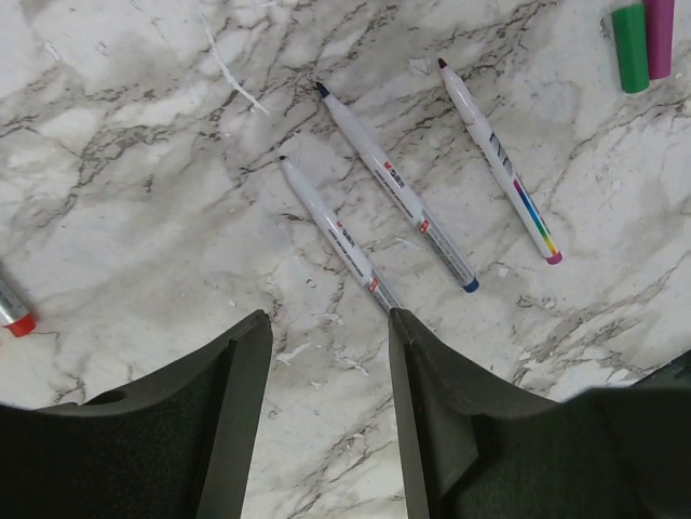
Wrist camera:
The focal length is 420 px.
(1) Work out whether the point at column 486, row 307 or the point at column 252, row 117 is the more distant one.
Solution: the point at column 486, row 307
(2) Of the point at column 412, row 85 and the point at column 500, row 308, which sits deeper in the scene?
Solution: the point at column 500, row 308
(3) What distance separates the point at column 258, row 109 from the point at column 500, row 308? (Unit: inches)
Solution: 6.9 inches
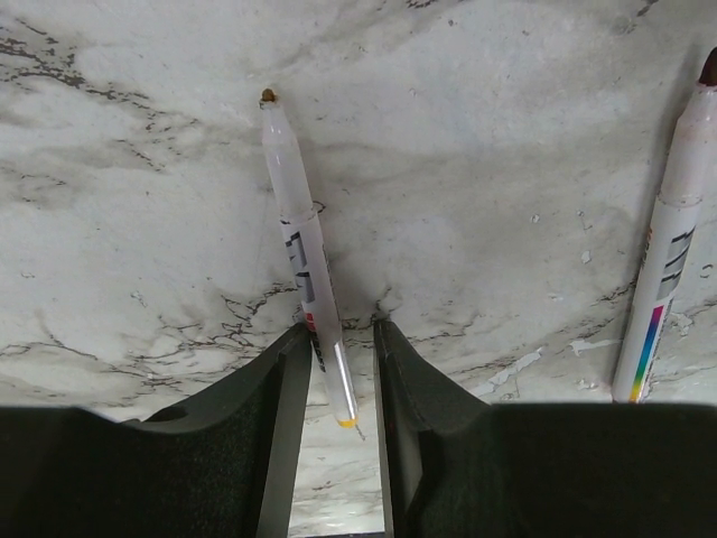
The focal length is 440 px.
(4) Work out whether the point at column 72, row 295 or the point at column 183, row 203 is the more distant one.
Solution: the point at column 72, row 295
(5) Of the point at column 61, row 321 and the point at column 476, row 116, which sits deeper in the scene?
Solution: the point at column 61, row 321
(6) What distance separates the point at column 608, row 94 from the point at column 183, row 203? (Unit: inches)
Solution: 4.2 inches
